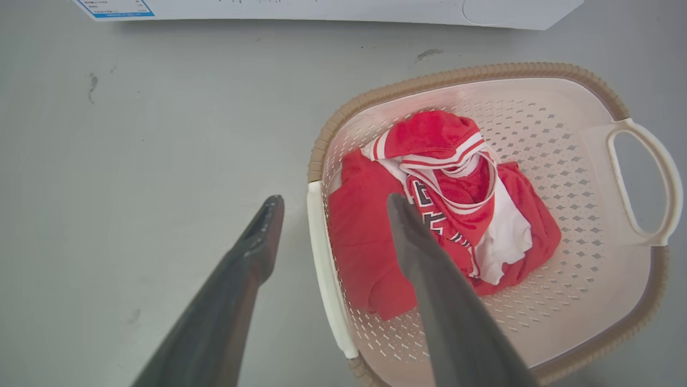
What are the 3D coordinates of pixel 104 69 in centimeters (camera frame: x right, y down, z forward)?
(-33.2, -16.3, 34.9)

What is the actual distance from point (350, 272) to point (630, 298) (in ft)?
0.888

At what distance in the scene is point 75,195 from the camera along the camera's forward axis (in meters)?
0.328

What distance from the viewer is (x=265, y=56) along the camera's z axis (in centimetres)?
37.2

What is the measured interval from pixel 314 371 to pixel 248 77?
1.304ft

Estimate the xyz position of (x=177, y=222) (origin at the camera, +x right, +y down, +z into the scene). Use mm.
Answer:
(-211, 47, 332)

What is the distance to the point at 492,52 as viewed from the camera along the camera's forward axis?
405 millimetres

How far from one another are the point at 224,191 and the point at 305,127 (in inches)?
5.41

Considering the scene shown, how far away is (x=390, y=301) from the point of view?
0.938 ft

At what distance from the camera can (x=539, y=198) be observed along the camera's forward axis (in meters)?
0.337

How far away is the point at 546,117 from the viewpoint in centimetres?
28.4

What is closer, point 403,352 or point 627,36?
point 403,352

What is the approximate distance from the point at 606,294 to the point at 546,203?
122 mm

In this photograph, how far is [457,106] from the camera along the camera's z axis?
273mm

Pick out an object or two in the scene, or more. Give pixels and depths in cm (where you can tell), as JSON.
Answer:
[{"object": "red-and-white jersey", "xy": [364, 242], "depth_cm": 29.4}, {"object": "laundry basket", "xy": [461, 72]}, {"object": "washing machine", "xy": [322, 8]}, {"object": "grey floor", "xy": [134, 135], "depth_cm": 34.4}]

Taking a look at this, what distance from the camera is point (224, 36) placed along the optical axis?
0.369 m
